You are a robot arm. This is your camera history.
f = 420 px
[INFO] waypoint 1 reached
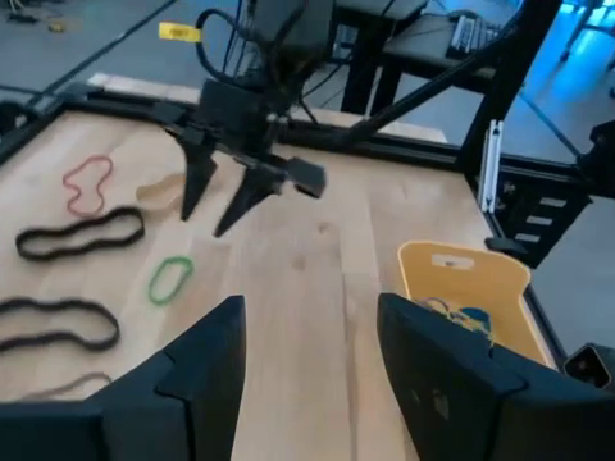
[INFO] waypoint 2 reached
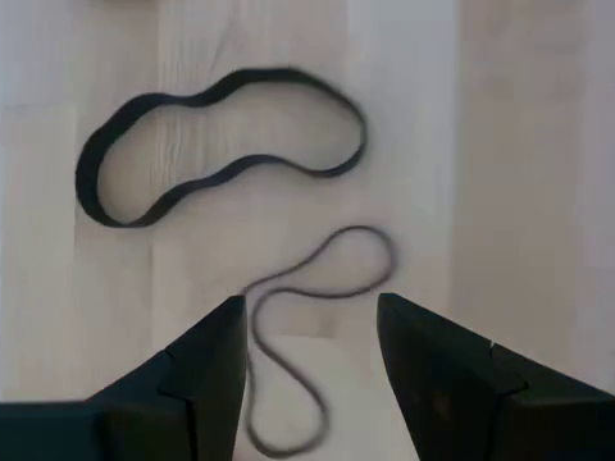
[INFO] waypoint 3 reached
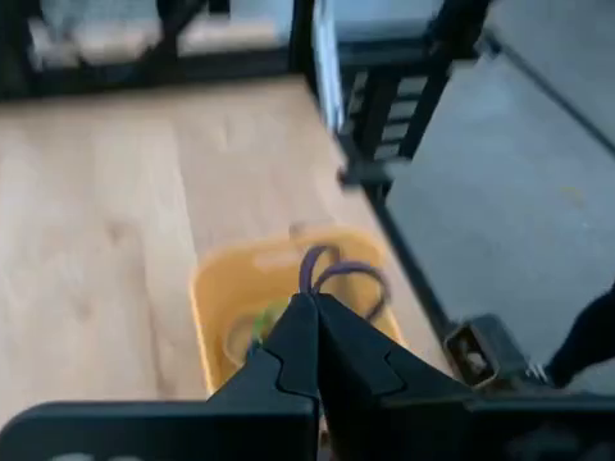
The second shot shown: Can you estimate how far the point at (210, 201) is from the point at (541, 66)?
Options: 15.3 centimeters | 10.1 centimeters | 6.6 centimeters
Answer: 15.3 centimeters
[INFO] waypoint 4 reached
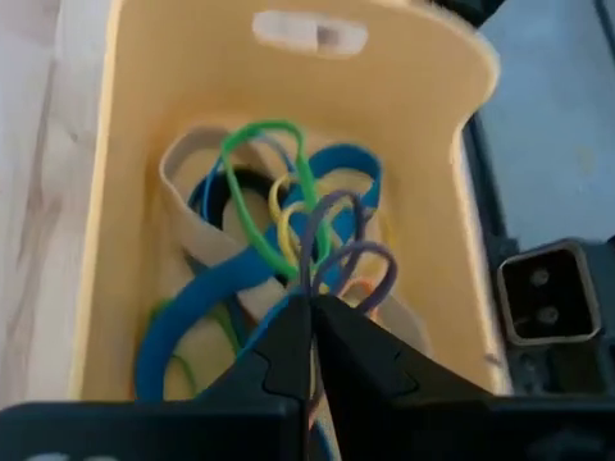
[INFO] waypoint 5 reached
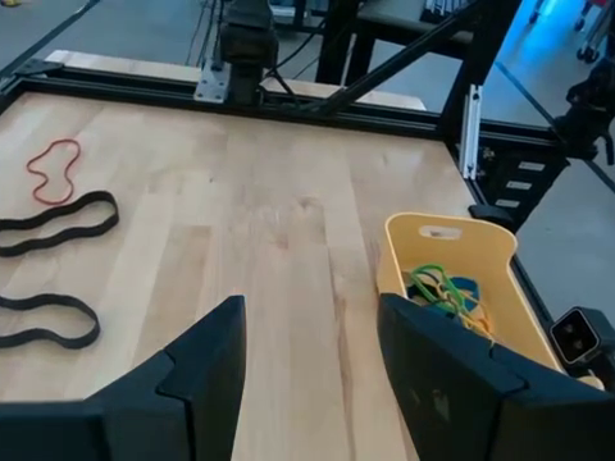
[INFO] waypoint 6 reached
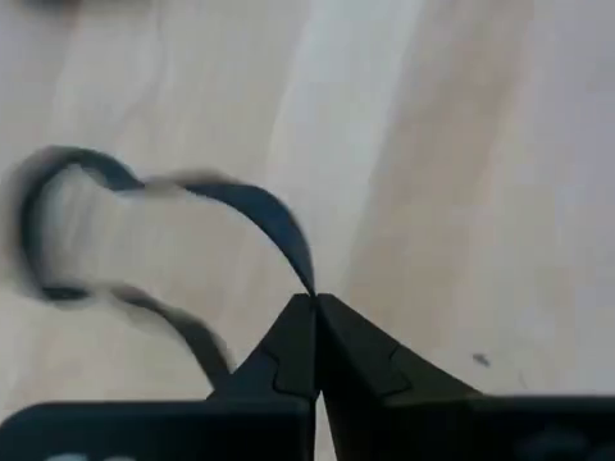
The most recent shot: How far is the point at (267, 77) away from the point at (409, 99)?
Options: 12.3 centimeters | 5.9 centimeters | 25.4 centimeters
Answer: 5.9 centimeters
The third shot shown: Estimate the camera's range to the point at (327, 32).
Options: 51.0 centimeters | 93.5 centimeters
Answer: 51.0 centimeters
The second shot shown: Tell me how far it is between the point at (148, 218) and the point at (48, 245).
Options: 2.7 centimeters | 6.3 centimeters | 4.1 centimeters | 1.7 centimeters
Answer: 6.3 centimeters
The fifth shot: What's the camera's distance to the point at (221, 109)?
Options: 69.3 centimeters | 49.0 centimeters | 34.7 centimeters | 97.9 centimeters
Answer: 69.3 centimeters
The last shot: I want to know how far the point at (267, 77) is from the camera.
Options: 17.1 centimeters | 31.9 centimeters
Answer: 17.1 centimeters
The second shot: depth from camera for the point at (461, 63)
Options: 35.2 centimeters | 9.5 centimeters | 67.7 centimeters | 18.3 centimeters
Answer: 18.3 centimeters
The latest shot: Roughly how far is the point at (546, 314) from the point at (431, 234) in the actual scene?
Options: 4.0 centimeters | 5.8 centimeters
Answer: 5.8 centimeters
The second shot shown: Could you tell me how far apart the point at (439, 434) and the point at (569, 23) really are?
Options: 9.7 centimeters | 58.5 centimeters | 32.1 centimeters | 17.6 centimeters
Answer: 17.6 centimeters
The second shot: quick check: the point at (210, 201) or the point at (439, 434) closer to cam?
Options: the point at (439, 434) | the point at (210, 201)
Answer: the point at (439, 434)
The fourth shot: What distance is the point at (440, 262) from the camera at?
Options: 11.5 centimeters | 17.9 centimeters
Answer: 17.9 centimeters
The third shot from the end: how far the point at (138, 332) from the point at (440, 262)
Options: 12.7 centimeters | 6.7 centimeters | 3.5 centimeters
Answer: 12.7 centimeters
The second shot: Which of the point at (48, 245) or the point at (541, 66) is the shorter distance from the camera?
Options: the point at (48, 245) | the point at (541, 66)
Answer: the point at (541, 66)
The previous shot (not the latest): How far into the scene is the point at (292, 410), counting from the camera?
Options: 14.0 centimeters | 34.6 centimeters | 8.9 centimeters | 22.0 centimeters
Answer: 34.6 centimeters
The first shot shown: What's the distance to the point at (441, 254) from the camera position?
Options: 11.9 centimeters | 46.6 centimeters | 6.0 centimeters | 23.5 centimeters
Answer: 46.6 centimeters
